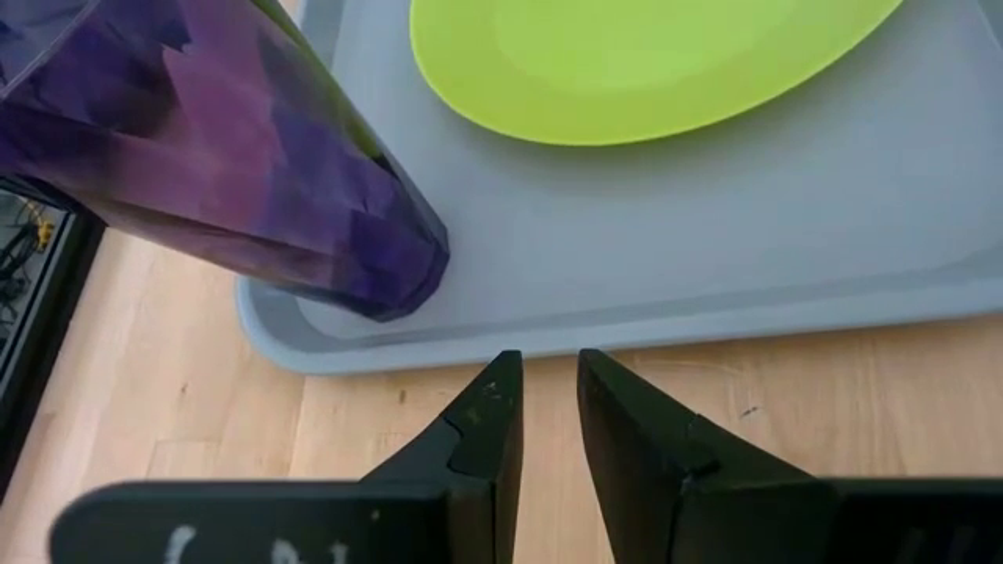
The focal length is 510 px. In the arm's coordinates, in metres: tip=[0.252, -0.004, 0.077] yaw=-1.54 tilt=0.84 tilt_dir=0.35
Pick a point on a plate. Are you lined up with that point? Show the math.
Plate: at (561, 71)
Going straight down, the gripper lands at: (615, 436)
Error right in the image ≈ -0.009 m
Error up in the image ≈ 0.171 m
Image right, in the arm's axes = (cos(yaw), sin(yaw)) = (cos(-1.54), sin(-1.54)) = (0.031, -1.000)
Image up, in the arm's axes = (-sin(yaw), cos(yaw)) = (1.000, 0.031)
Move = error right × image right + error up × image up = -0.009 × (0.031, -1.000) + 0.171 × (1.000, 0.031) = (0.171, 0.014) m
Goal = tip + move = (0.252, -0.004) + (0.171, 0.014) = (0.423, 0.010) m
Distance to move = √(0.171² + 0.014²) = 0.172 m
Lined up (within 0.02 m)? 0.172 ≥ 0.02, so no
